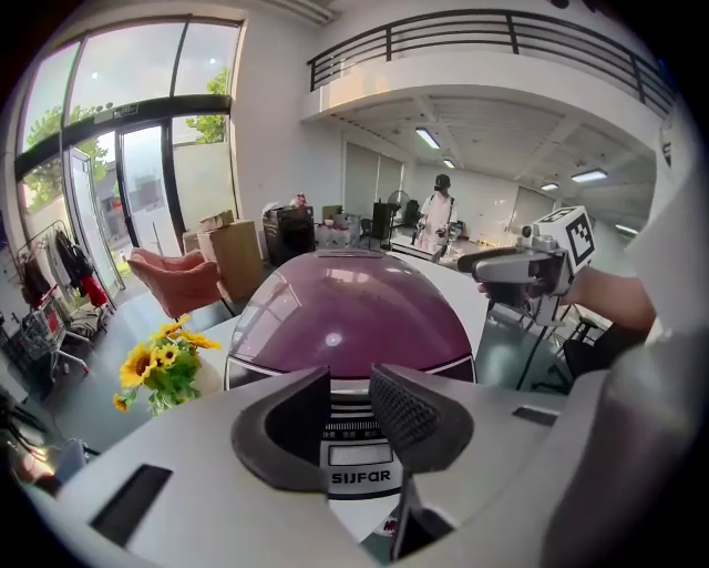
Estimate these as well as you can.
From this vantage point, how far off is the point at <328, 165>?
about 3140 mm
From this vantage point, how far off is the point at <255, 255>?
about 1847 mm
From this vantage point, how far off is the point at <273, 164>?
about 2326 mm
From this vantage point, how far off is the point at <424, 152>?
about 4179 mm
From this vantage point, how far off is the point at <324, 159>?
about 2985 mm
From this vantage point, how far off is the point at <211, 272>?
about 1194 mm
